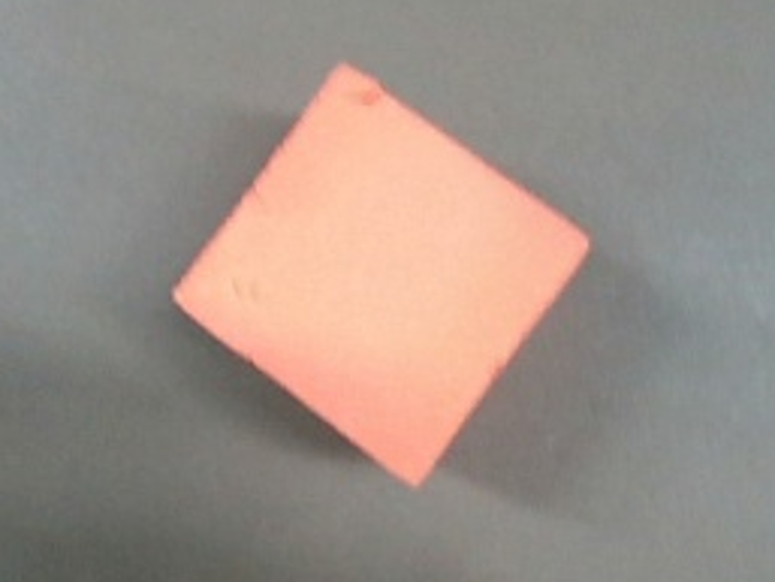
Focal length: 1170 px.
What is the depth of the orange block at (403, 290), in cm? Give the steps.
Actual span: about 6.3 cm
Edge pixels: (253, 181), (504, 364)
Apparent span = sqrt((504 - 253)^2 + (364 - 181)^2) = 311 px
Distance from the camera = focal length * actual span / apparent span = 1170 * 6.3 / 311 = 23.7 cm
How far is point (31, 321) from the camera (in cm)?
29.3
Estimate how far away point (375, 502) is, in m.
0.281
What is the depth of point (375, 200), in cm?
23.7
